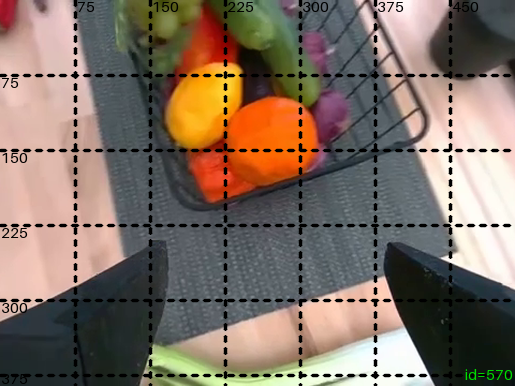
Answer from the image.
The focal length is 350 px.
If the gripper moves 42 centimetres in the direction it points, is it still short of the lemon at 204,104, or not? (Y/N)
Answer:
N
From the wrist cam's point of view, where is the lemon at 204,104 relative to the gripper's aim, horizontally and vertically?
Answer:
Left 4.7 centimetres; up 2.7 centimetres
